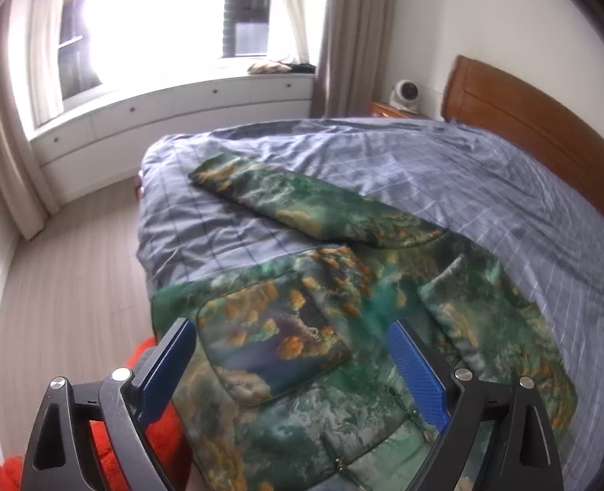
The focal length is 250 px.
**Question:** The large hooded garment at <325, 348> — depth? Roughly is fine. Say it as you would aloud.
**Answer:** Two hundred fifty-four millimetres.

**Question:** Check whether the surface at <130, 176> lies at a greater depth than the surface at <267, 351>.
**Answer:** Yep.

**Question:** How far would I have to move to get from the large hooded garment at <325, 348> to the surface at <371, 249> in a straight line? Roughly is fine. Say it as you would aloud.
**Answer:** One hundred ninety-three millimetres.

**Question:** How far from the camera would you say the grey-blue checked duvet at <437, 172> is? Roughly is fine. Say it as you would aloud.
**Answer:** Seven hundred sixteen millimetres.

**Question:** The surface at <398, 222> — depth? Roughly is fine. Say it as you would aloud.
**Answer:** Four hundred fifty-nine millimetres.

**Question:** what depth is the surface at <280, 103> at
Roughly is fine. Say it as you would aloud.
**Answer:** One thousand eight hundred twenty-two millimetres.

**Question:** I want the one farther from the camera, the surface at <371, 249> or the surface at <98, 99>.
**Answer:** The surface at <98, 99>.

